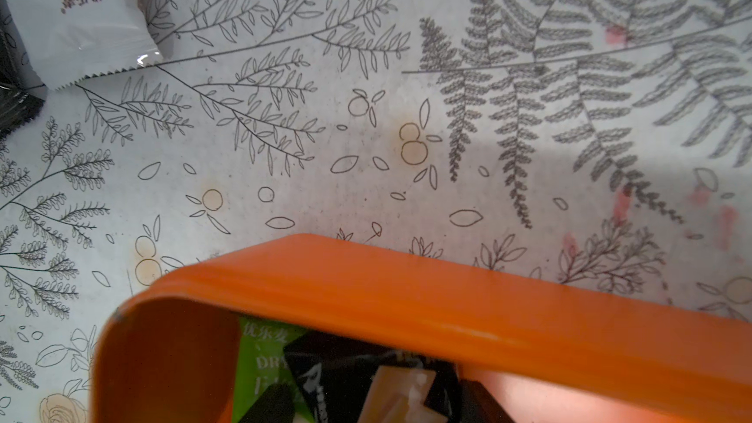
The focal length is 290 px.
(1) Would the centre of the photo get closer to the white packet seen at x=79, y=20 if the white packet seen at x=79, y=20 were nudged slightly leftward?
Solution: No
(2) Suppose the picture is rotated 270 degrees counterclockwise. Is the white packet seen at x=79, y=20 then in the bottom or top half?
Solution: Top
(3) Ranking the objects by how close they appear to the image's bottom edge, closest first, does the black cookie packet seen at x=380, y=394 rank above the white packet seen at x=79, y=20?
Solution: Yes
